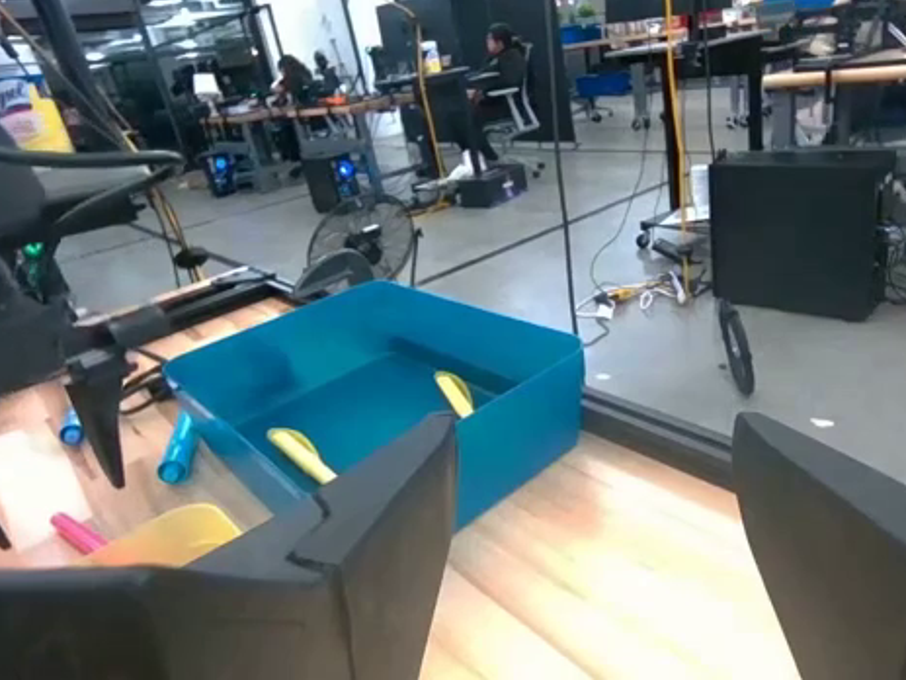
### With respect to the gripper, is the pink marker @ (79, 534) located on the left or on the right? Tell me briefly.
To line up with the pink marker @ (79, 534), the gripper must shift left.

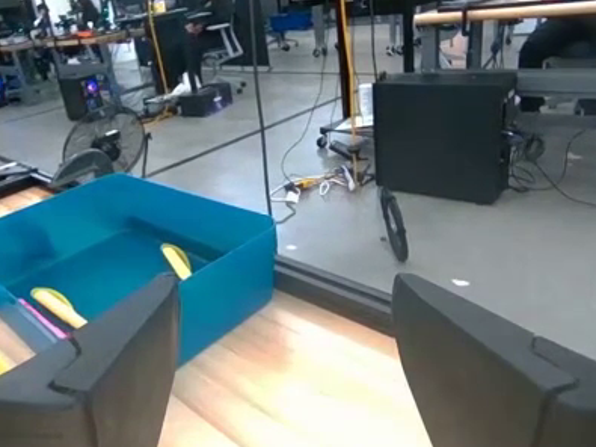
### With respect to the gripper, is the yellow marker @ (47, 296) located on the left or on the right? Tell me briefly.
To line up with the yellow marker @ (47, 296), the gripper must shift left.

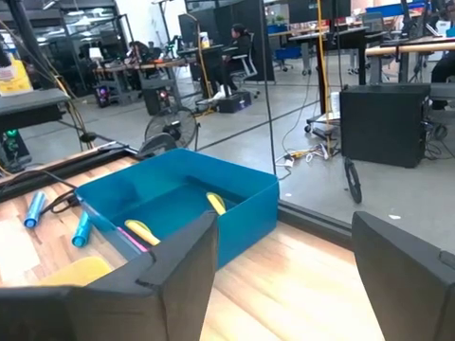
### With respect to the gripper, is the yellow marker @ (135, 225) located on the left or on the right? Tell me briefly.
To line up with the yellow marker @ (135, 225), the gripper must shift left.

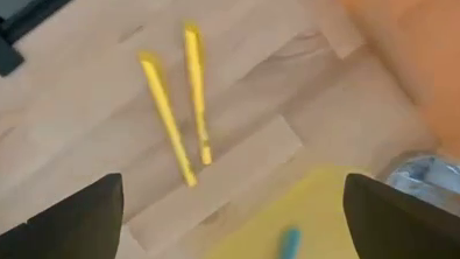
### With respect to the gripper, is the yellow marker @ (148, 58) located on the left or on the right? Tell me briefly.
To line up with the yellow marker @ (148, 58), the gripper must shift left.

